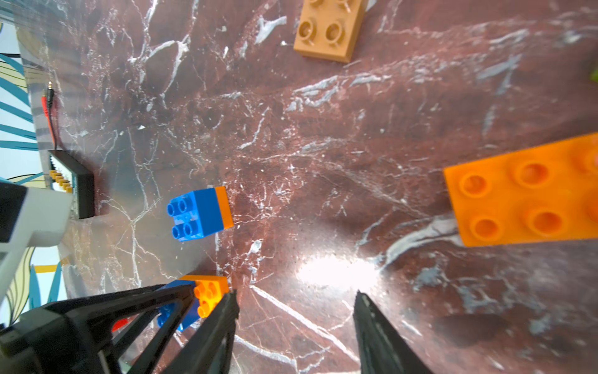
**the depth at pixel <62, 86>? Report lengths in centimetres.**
About 35.4 cm from the camera.

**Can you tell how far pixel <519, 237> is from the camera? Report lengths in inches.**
Around 3.1 in.

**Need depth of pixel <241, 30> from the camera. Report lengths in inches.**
5.8 in from the camera.

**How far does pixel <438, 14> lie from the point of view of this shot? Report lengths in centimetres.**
9.2 cm, roughly.

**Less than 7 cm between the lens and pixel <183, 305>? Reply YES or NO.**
NO

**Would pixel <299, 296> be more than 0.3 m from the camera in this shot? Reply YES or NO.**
NO

